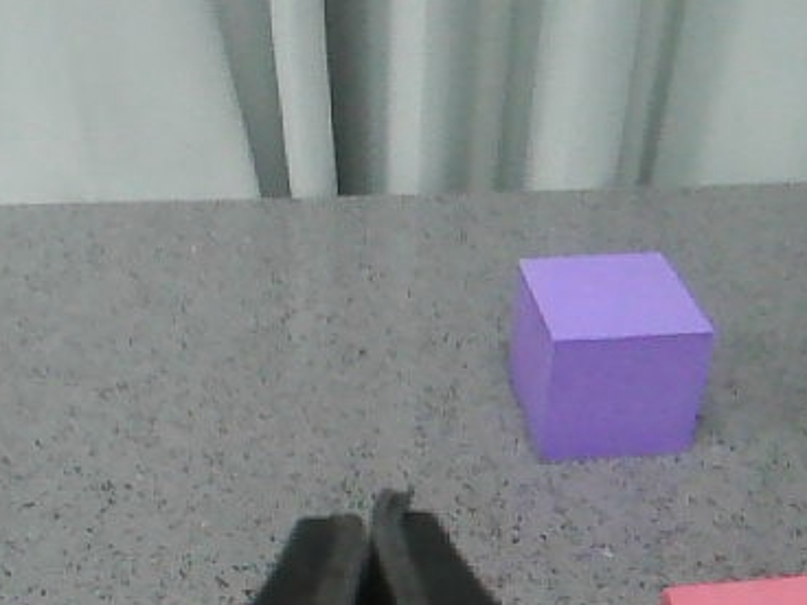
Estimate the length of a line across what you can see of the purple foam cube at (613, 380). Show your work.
Physical size ≈ 8.2 cm
Opposite edges: (607, 254), (618, 455)
Size in the image = √((618 − 607)² + (455 − 254)²) = 201 px
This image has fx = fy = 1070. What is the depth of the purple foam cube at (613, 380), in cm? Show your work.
Distance from the camera = focal length × physical size ÷ size in the image = 1070 × 8.2 ÷ 201 = 43.7 cm
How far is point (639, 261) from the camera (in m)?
0.443
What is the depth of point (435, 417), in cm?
45.1
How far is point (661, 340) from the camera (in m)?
0.399
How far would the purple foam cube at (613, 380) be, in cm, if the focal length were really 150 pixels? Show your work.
Distance from the camera = focal length × physical size ÷ size in the image = 150 × 8.2 ÷ 201 = 6.1 cm
